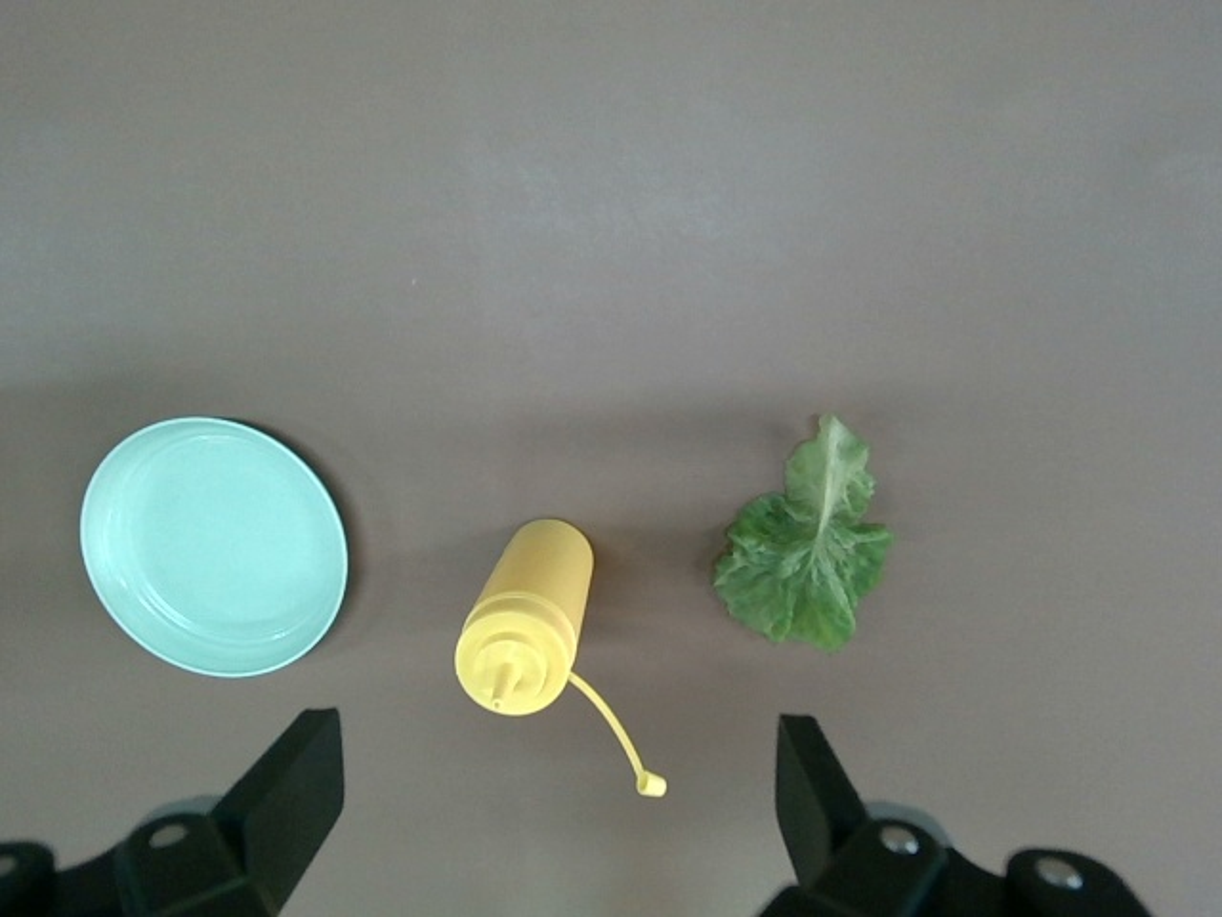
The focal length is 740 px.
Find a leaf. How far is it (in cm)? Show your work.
Location: (795, 572)
Opposite edges: (764, 633), (860, 440)
Size in pixels = √((860 - 764)² + (633 - 440)²) = 216 px
Physical size ≈ 15.7 cm
Depth = focal length × physical size / size in pixels = 740 × 15.7 / 216 = 53.8 cm
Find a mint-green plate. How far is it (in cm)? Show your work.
Location: (214, 549)
Opposite edges: (83, 547), (344, 547)
Size in pixels = 344 - 83 = 261 px
Physical size ≈ 19.4 cm
Depth = focal length × physical size / size in pixels = 740 × 19.4 / 261 = 55.0 cm
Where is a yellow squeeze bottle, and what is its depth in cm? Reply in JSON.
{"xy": [516, 654], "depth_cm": 37.9}
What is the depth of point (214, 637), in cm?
56.5
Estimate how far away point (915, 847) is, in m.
0.10
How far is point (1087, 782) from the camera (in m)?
0.57
